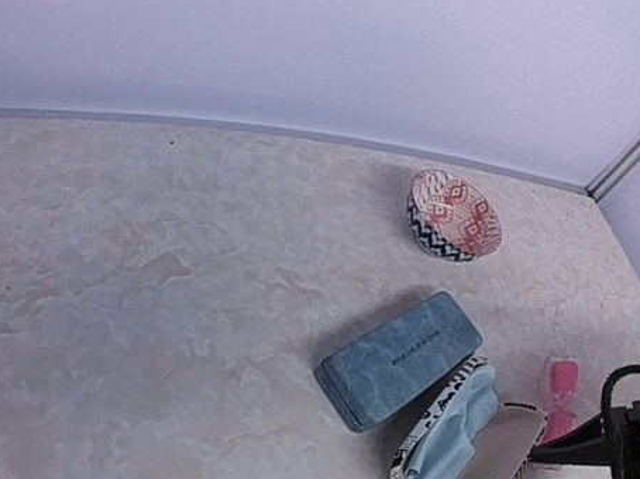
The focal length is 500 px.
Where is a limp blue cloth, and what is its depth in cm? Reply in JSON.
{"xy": [443, 451], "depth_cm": 37.8}
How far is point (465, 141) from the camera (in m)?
0.682
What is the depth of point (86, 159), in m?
0.448
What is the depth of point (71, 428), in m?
0.318
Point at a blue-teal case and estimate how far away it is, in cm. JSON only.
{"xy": [371, 378], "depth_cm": 38.2}
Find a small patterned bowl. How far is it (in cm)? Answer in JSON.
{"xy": [456, 223], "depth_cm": 55.6}
